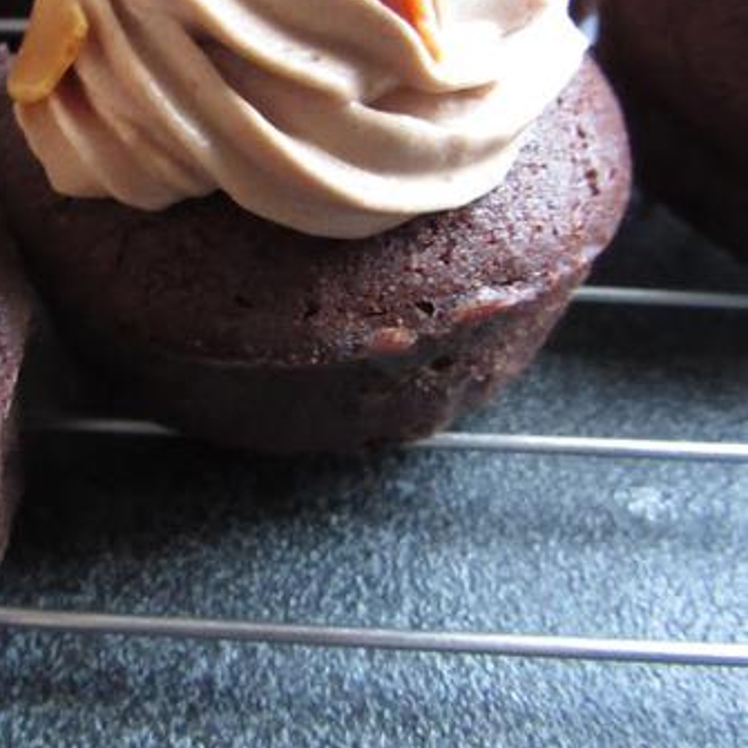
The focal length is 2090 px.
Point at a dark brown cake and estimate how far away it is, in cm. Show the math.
Location: (320, 298)
Endpoints: (56, 311), (588, 266)
Apparent size = sqrt((588 - 56)^2 + (311 - 266)^2) = 534 px
True size ≈ 5.8 cm
Distance = focal length * true size / apparent size = 2090 * 5.8 / 534 = 22.7 cm
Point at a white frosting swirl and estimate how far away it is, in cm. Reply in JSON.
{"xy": [311, 36], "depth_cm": 21.6}
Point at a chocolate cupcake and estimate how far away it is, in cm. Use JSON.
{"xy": [302, 114], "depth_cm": 21.5}
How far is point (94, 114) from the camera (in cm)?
22.3
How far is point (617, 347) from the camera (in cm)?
26.5
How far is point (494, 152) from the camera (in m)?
0.223
